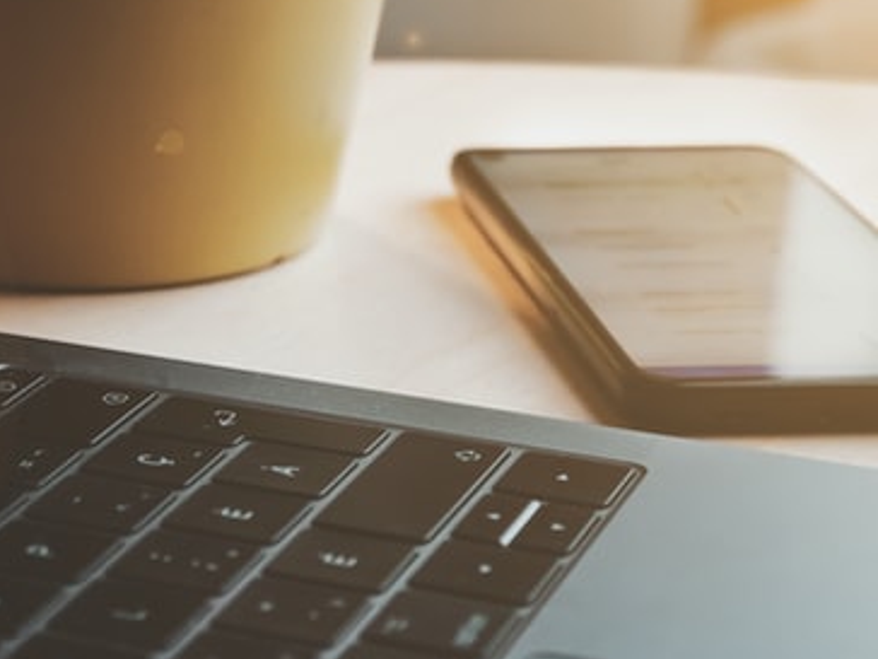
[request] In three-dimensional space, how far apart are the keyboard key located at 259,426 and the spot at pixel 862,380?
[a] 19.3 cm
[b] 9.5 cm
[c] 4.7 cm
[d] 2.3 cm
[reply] [b]
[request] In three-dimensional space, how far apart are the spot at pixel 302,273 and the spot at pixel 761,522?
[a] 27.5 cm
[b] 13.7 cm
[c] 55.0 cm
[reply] [b]
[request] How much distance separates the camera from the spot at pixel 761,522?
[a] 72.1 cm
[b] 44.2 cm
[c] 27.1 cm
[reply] [b]
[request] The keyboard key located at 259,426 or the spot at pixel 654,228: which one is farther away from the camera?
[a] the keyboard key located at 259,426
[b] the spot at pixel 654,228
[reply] [b]
